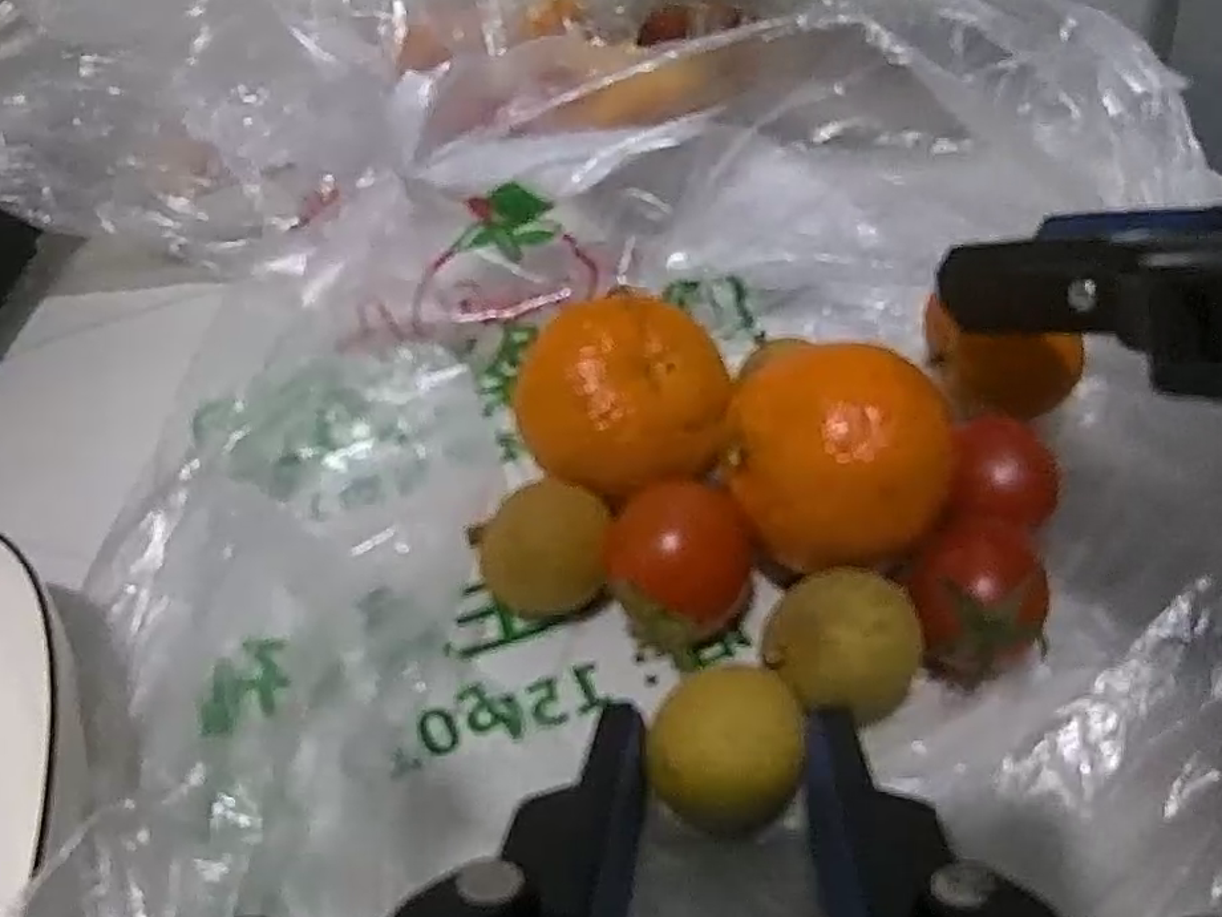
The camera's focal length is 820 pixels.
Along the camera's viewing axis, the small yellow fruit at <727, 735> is 0.110 metres out.
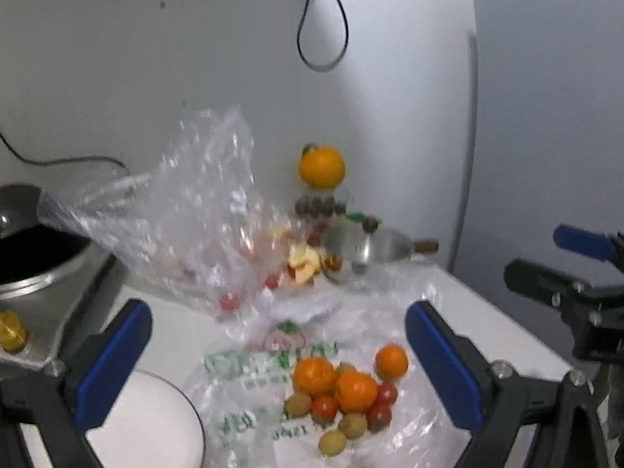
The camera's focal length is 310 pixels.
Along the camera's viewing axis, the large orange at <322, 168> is 0.602 metres out.
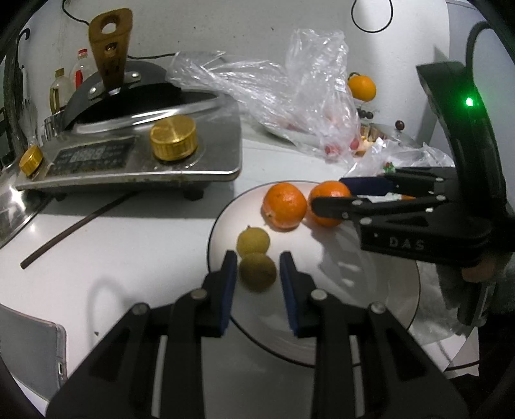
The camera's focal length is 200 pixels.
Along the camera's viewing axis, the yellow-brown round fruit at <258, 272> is 0.107 metres out.
